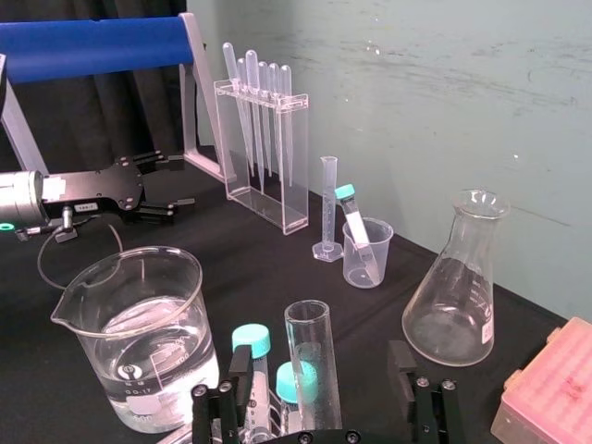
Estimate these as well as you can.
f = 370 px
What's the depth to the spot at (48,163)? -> 105.9 centimetres
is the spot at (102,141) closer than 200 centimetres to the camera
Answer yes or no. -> yes
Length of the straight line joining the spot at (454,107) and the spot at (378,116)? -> 18.1 centimetres
